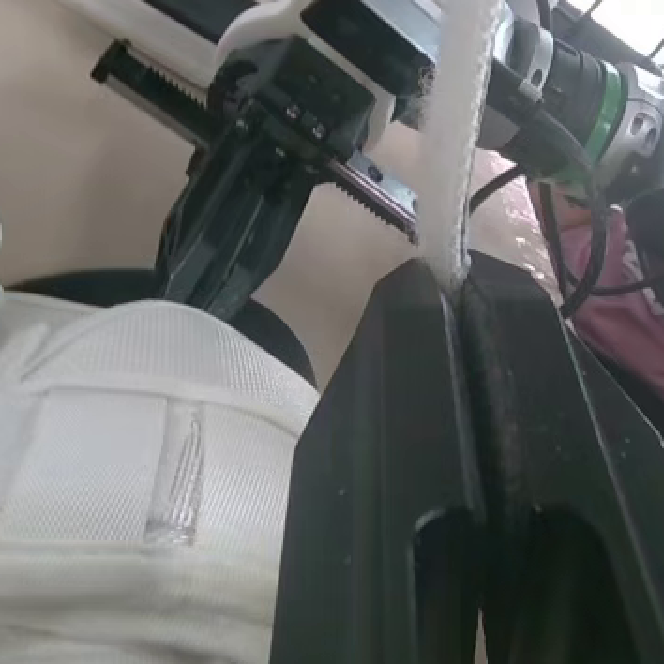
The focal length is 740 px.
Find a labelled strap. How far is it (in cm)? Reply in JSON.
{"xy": [83, 488], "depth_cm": 13.0}
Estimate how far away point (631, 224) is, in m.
0.374
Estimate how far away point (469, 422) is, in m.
0.064
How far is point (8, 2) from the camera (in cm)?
36.4
